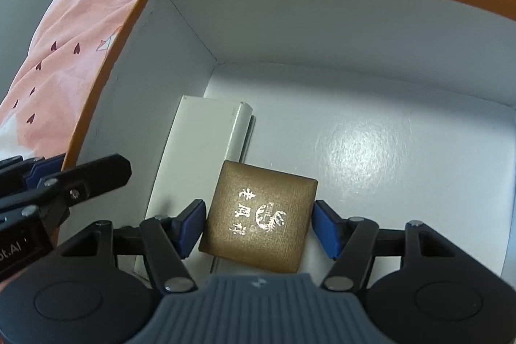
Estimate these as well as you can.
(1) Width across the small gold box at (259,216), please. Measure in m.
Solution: 0.049
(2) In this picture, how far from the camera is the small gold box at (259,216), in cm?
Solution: 12.7
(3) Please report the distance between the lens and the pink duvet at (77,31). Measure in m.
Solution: 0.272
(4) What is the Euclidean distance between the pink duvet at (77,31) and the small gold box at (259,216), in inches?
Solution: 13.0
